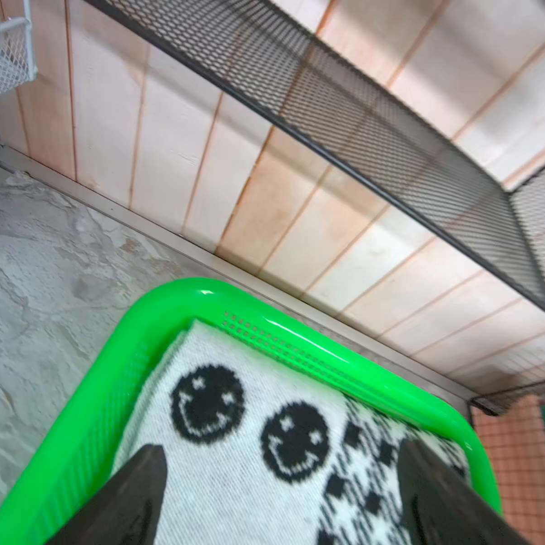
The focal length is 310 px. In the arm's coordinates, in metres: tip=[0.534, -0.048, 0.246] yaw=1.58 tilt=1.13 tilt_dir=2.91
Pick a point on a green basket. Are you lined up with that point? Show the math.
Green basket: at (67, 472)
Going straight down, the gripper lands at: (180, 479)
Error right in the picture ≈ -0.066 m
Error up in the picture ≈ 0.002 m
Picture right, in the arm's axes = (cos(yaw), sin(yaw)) = (cos(1.58), sin(1.58)) = (-0.009, 1.000)
Picture up, in the arm's axes = (-sin(yaw), cos(yaw)) = (-1.000, -0.009)
Move = error right × picture right + error up × picture up = -0.066 × (-0.009, 1.000) + 0.002 × (-1.000, -0.009) = (-0.001, -0.066) m
Target = tip + move = (0.534, -0.048) + (-0.001, -0.066) = (0.533, -0.114) m
Distance to move = √((-0.001)² + (-0.066)²) = 0.066 m
Lined up (within 0.02 m)? 0.066 ≥ 0.02, so no
